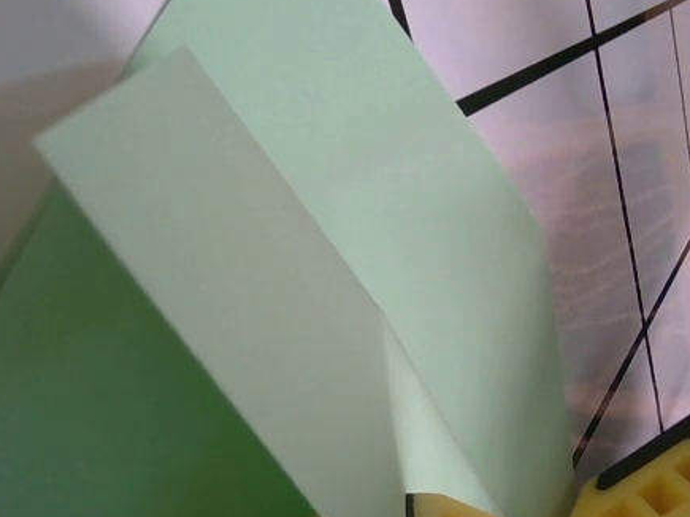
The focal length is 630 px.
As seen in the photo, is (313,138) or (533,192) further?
(533,192)

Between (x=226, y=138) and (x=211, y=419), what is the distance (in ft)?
0.11

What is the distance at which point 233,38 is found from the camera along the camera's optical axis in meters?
0.09

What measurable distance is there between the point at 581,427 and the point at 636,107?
120 mm

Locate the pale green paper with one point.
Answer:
(257, 310)

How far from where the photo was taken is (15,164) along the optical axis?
0.216ft

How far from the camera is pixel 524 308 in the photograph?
0.479ft

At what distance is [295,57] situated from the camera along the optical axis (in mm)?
95

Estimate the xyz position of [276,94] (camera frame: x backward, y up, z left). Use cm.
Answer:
(-9.2, 2.3, 1.0)

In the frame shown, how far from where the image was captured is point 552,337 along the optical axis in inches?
6.17

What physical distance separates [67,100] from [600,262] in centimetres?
15.8

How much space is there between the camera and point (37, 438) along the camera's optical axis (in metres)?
0.06

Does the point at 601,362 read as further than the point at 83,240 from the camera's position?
Yes

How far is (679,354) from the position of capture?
0.826 feet

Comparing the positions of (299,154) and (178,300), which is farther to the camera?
(299,154)

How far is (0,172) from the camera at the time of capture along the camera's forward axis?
6.5cm

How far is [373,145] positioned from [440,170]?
0.065 ft

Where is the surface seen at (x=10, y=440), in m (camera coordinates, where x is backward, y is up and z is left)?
(-0.062, -0.018, 0.032)
